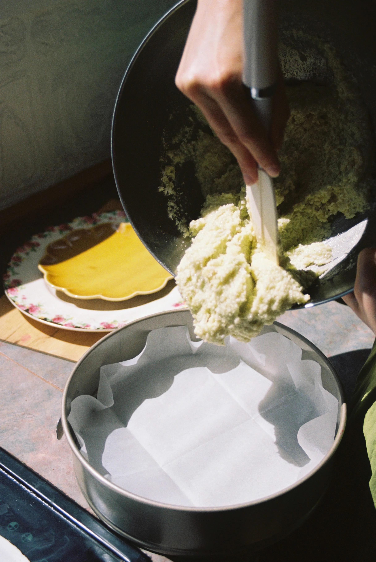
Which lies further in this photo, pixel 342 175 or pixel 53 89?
pixel 53 89

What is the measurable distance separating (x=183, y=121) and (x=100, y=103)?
0.75 m

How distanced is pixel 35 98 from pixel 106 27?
0.28 meters

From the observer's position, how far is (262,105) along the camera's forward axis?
36 cm

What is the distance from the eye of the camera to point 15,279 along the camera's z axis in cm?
83

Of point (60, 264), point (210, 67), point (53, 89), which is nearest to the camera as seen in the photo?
point (210, 67)

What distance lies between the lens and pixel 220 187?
0.56 m

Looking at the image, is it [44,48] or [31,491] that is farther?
[44,48]

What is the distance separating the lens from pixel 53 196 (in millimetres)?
1120

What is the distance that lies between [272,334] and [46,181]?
2.56 ft

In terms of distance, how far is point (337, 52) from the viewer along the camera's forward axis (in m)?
0.45

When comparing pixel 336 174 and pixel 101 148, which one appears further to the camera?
pixel 101 148

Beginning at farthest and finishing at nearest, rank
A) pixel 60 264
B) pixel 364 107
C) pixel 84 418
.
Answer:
pixel 60 264 > pixel 84 418 > pixel 364 107

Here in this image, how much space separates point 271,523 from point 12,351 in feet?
1.55

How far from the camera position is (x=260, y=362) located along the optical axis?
623 mm

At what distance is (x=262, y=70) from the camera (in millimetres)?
346

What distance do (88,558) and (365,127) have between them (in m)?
0.52

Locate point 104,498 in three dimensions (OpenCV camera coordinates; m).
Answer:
(-0.08, 0.21, 0.43)

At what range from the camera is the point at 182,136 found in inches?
21.6

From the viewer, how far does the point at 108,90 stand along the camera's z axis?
3.94 ft

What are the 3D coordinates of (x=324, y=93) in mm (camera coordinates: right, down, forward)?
(149, -203, 489)

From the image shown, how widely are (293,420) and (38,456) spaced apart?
0.32 metres

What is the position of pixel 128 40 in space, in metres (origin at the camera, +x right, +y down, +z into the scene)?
(-0.16, -0.64, 1.19)
